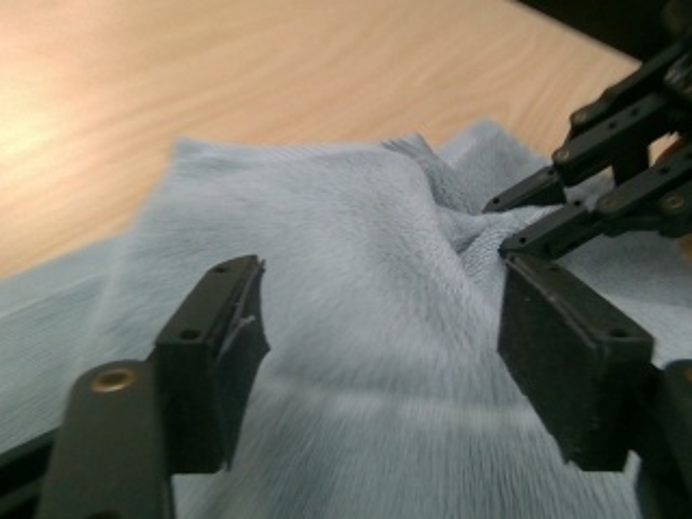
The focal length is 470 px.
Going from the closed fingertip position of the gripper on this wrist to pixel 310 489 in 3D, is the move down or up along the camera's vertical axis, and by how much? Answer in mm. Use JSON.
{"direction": "down", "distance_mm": 60}

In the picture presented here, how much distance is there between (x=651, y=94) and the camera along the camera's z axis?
20.5 centimetres

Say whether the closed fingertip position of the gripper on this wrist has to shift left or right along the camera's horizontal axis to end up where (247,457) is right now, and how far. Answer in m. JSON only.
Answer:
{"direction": "left", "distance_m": 0.038}

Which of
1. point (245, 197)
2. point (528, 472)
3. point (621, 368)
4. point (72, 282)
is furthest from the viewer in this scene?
point (245, 197)

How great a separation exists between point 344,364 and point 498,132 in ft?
0.598

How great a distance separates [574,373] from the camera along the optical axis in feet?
0.252

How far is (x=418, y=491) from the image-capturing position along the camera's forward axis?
0.142 m

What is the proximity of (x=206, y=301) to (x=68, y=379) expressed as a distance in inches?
3.69

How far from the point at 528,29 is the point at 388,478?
434 mm

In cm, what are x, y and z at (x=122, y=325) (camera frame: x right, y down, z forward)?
(-7.9, 2.3, 16.4)

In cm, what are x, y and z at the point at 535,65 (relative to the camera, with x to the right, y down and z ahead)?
(15.5, -15.9, 38.7)

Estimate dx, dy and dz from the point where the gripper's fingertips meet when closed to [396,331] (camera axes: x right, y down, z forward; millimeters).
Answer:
(12, 20, 64)

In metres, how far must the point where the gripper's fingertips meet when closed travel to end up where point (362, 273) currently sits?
0.079

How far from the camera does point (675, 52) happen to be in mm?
200

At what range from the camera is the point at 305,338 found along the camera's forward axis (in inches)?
6.87

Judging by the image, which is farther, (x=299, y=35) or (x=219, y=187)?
(x=299, y=35)

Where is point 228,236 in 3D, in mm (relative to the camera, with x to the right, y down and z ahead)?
(-50, -10, 197)

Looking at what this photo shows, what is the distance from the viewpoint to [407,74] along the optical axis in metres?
0.329

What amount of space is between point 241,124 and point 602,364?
22.6 centimetres

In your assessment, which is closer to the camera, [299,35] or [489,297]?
[489,297]

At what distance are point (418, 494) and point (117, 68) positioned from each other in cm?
26.3

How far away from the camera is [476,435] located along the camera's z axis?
0.513ft

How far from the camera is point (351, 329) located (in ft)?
0.581

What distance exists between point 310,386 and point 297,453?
0.081ft

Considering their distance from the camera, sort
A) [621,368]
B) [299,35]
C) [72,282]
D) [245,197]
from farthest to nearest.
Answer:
[299,35] > [245,197] > [72,282] > [621,368]

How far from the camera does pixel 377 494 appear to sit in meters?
0.139
